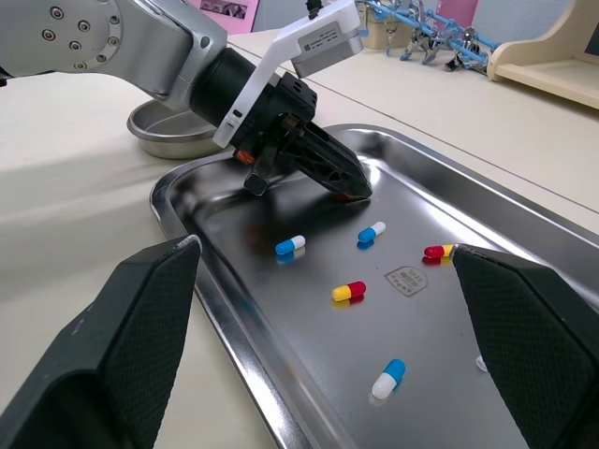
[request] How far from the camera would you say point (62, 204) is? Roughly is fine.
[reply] 11 in
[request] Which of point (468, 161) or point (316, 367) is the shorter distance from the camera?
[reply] point (316, 367)
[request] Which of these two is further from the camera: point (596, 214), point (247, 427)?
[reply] point (596, 214)
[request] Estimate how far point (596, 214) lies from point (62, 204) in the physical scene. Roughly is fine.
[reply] 16 in
